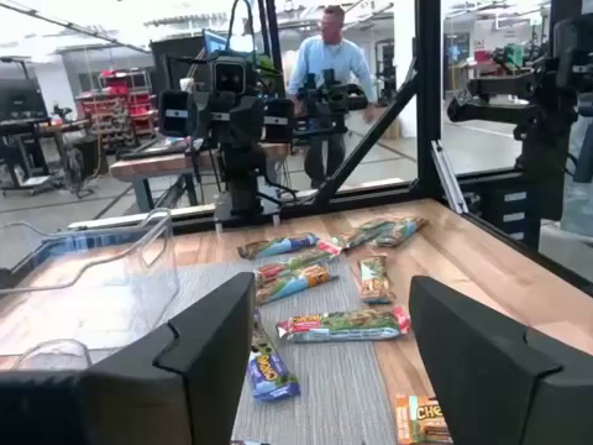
If you stretched a string from point (430, 215) straight to point (272, 131), how long would it be?
333 millimeters
Estimate the distance that separates point (237, 282) and point (172, 77).
3762 millimeters
Which sits further from the lens, point (12, 126) or point (430, 215)?
Point (12, 126)
